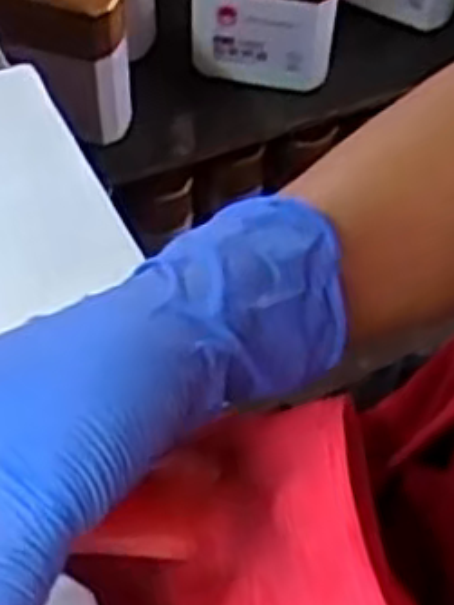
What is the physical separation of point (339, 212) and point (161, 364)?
0.305 ft

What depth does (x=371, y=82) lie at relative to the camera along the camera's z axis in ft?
3.13

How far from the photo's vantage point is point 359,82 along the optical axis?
3.123 feet

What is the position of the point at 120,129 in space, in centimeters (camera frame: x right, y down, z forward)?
(-8.4, -13.4, 89.7)

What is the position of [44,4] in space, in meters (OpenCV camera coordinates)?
(-0.129, -0.207, 0.811)

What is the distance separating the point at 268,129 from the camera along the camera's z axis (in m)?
0.93

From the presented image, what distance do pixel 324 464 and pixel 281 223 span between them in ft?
0.23

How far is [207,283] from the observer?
0.970 ft

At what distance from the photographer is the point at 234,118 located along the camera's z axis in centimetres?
92.6

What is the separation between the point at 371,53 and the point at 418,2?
0.07m

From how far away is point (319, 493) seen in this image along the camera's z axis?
1.019ft

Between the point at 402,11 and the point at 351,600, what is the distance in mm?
782

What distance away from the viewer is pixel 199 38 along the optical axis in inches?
36.34

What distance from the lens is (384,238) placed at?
352 mm

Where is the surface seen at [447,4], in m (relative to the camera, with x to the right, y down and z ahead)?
(0.185, -0.247, 0.978)

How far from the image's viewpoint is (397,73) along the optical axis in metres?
0.96

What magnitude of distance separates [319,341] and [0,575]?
0.13 metres
